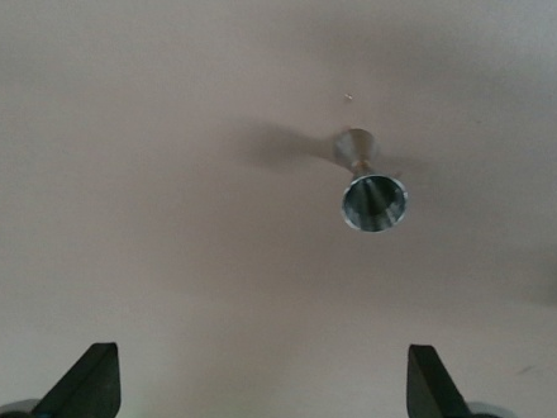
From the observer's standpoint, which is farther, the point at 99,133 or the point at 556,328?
the point at 556,328

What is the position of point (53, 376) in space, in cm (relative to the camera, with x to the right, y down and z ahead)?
(-26.1, 19.5, 58.5)

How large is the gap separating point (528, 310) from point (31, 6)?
1.905 ft

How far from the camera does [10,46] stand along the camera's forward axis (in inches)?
16.21

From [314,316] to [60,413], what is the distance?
0.444 m

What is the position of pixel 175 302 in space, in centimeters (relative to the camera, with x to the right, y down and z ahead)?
(-11.1, 10.0, 53.6)

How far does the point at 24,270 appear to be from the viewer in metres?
0.516

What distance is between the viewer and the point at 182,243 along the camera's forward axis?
19.81 inches

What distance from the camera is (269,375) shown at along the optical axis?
1.924 feet

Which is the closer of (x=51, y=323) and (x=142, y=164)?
(x=142, y=164)

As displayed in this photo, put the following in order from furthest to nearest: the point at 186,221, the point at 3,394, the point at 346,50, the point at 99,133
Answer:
1. the point at 3,394
2. the point at 186,221
3. the point at 99,133
4. the point at 346,50

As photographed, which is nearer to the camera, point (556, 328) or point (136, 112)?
point (136, 112)

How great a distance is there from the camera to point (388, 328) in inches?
21.92

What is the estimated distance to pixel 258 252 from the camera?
50.9cm

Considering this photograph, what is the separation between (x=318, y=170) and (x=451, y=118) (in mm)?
132

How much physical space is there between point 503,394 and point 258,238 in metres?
0.376

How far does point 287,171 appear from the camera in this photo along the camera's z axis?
468mm

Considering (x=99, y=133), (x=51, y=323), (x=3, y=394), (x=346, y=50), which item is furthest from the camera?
(x=3, y=394)

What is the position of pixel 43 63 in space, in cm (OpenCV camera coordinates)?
(-20.1, -12.4, 41.9)

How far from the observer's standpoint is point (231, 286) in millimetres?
528

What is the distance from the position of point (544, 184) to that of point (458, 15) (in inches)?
7.60

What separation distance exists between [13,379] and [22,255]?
177 mm

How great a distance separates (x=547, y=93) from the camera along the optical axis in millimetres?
435
